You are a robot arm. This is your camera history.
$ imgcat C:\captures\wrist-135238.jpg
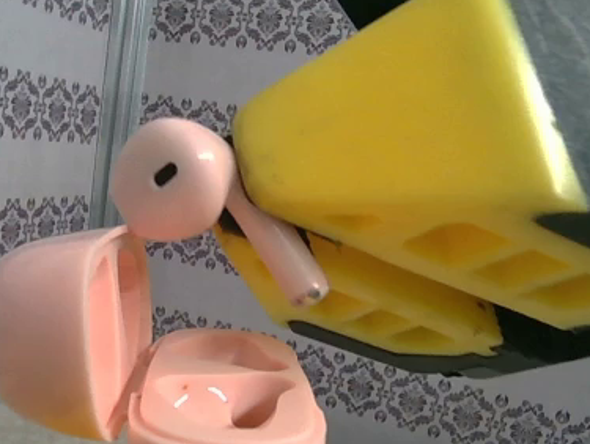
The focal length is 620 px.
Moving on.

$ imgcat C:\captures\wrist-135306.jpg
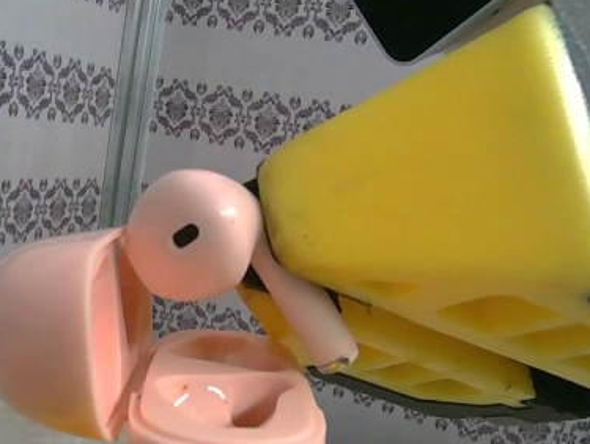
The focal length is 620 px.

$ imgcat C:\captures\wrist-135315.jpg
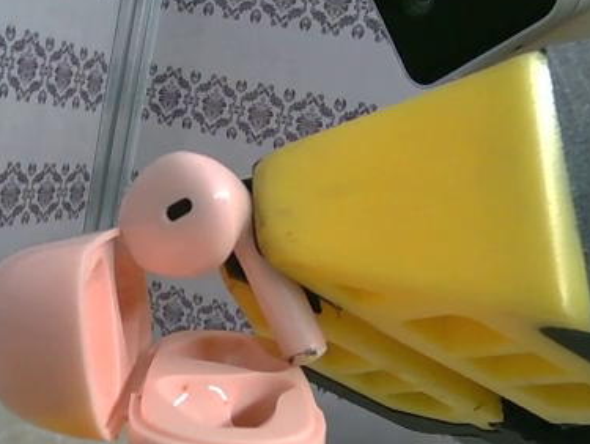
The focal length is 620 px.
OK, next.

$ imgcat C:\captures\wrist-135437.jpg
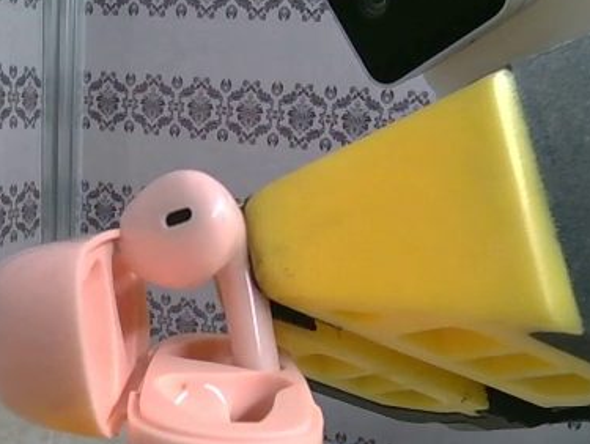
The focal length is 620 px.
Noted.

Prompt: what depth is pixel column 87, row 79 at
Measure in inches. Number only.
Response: 29.2

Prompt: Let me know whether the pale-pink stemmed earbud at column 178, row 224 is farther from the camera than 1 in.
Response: Yes.

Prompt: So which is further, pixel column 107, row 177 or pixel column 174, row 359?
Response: pixel column 107, row 177

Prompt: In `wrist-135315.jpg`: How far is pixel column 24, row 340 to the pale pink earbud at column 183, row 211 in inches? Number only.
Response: 1.0

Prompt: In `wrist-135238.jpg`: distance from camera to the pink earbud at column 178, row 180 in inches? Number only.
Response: 3.0

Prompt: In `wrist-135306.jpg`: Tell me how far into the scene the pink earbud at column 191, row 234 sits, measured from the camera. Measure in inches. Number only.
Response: 2.8

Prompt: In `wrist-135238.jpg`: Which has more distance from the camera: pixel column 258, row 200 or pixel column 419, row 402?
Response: pixel column 419, row 402

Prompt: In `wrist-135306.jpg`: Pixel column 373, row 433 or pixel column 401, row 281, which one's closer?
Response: pixel column 401, row 281

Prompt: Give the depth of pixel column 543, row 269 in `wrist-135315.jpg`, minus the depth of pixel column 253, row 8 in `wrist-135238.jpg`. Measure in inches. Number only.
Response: -25.9

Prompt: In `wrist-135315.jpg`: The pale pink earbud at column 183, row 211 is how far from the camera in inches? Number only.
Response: 3.1

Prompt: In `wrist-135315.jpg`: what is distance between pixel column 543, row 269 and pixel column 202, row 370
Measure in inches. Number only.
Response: 1.6

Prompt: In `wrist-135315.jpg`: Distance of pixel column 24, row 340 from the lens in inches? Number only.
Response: 2.8

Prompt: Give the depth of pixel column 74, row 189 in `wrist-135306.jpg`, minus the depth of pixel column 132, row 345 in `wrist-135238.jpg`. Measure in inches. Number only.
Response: 25.1

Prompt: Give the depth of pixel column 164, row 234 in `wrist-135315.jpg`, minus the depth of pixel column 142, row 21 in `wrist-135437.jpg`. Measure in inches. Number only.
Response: -25.1

